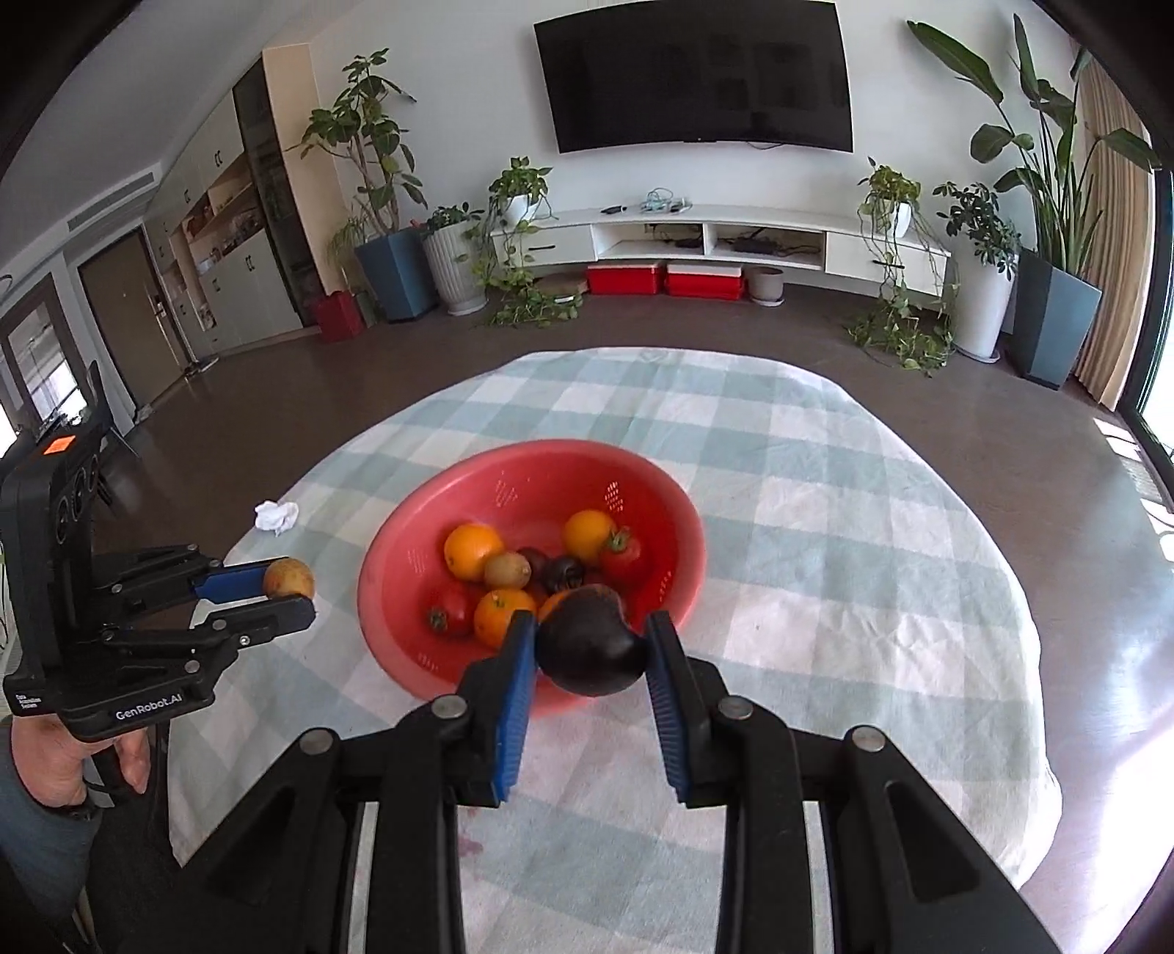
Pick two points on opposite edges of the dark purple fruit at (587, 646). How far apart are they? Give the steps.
Physical size ≈ 2.9 cm
Edge pixels: (559, 601), (616, 692)
Apparent size = √((616 - 559)² + (692 - 601)²) = 107 px
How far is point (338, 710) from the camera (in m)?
0.240
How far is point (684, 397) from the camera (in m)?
0.429
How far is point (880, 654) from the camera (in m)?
0.215
